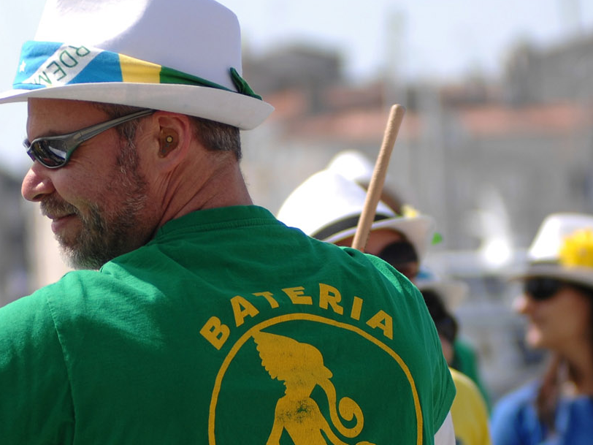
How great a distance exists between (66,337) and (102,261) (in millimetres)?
302

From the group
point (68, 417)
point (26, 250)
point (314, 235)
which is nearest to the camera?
point (68, 417)

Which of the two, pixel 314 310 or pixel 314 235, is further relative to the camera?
pixel 314 235

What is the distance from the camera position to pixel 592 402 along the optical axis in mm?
5543

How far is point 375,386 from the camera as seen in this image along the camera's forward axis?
227 cm

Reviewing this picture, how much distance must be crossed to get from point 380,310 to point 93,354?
19.4 inches

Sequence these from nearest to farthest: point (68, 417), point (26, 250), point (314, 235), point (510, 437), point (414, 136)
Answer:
point (68, 417)
point (314, 235)
point (510, 437)
point (414, 136)
point (26, 250)

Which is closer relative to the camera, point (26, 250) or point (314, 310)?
point (314, 310)

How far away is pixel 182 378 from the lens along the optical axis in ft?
6.90

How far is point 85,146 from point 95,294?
0.98 ft

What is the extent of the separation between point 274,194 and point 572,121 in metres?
18.4

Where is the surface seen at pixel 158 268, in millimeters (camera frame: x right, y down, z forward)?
(-211, 70, 2211)

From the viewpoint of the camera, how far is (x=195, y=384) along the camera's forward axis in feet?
6.92

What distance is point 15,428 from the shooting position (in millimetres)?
2080

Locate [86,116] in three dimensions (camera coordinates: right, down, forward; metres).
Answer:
(-0.34, -0.17, 2.32)

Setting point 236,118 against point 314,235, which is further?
point 314,235

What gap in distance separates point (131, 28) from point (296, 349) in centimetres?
59

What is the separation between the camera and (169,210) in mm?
2378

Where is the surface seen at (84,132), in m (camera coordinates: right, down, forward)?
(-0.34, -0.15, 2.31)

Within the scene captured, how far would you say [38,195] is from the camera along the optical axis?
237 centimetres

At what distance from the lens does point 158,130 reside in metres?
2.35

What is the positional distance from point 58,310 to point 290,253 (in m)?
0.42

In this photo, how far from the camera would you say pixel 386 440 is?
2.27 m
